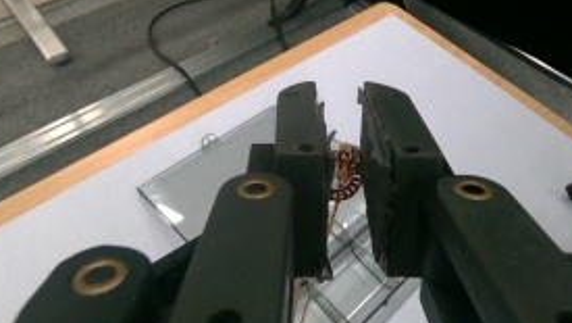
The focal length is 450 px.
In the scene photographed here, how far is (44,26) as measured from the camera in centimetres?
148.7

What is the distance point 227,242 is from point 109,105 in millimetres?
1414

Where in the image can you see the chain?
(346, 171)

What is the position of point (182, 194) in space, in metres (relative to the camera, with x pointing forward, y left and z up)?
(0.464, 0.104, -0.033)

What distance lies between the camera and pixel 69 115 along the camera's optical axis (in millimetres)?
1333

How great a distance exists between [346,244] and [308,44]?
31.3cm

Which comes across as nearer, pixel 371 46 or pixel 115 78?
pixel 371 46

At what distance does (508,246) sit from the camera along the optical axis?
62 mm

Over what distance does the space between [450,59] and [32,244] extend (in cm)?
55.0

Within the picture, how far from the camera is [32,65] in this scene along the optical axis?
1.442 metres

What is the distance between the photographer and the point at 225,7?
5.536 ft

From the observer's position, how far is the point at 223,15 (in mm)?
1659

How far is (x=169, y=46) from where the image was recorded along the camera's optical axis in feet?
5.030

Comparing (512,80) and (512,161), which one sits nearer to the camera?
(512,161)

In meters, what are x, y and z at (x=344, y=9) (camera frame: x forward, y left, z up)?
(1.738, -0.230, 0.599)

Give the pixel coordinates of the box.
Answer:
(213, 180)

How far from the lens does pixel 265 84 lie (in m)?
0.572

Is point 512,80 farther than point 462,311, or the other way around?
point 512,80

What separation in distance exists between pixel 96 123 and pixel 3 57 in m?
0.436
